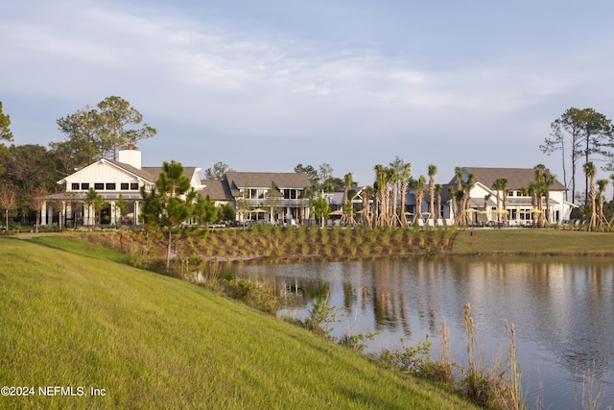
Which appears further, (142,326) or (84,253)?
(84,253)

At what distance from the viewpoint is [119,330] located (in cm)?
799

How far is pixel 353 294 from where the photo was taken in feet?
80.6

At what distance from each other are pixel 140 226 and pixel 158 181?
26.5 m

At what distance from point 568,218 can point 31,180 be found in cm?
6397

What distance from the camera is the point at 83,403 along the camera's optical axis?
5.50 metres

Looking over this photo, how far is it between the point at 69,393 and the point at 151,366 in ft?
4.23

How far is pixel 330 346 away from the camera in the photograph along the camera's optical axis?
1140 cm

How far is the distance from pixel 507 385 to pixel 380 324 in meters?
7.92

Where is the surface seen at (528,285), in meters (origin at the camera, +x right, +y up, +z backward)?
(10.80, -3.94, -26.98)

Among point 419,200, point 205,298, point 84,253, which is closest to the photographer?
point 205,298

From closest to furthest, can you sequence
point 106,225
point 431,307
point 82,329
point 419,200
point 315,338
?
point 82,329, point 315,338, point 431,307, point 106,225, point 419,200

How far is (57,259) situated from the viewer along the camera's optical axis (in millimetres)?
15164

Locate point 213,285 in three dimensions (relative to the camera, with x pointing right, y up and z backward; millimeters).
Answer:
(-3283, -2829, -19391)

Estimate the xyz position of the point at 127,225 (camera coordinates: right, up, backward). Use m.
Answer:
(-16.33, -1.83, -50.16)

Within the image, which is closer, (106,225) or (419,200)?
(106,225)

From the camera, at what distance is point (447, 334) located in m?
11.0

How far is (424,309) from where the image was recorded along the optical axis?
2045 centimetres

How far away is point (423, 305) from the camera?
69.7 ft

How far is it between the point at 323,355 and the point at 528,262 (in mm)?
33048

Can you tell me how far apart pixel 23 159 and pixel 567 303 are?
54.4 metres

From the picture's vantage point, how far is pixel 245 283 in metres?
18.1

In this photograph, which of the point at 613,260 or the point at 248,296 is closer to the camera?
the point at 248,296
